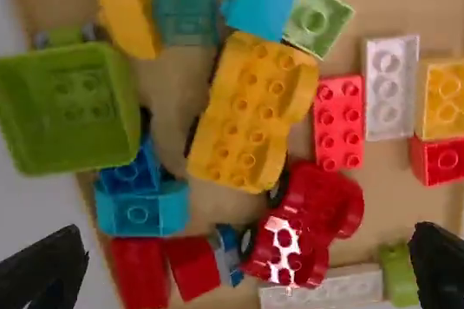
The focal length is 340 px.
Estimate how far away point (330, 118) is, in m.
0.22
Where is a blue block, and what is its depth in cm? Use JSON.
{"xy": [258, 9], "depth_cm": 17.3}
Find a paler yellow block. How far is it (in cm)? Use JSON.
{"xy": [264, 86], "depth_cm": 19.5}
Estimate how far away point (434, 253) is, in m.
0.08
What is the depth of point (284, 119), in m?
0.20
